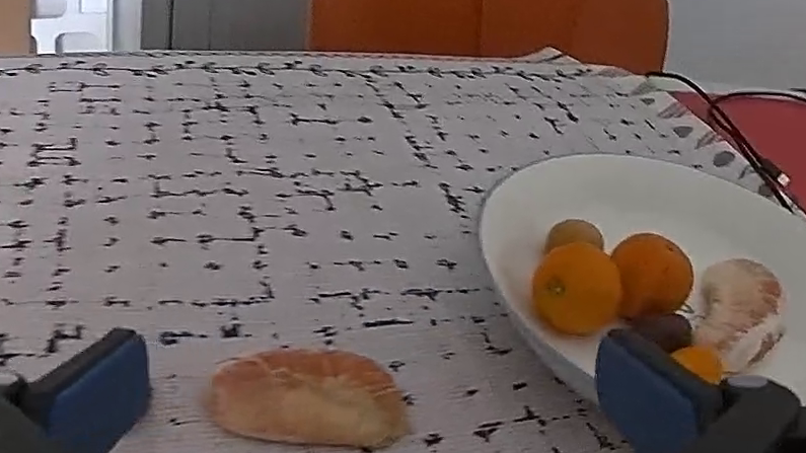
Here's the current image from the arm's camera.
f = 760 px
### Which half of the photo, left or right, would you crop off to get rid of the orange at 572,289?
right

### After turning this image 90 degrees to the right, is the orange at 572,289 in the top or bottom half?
bottom

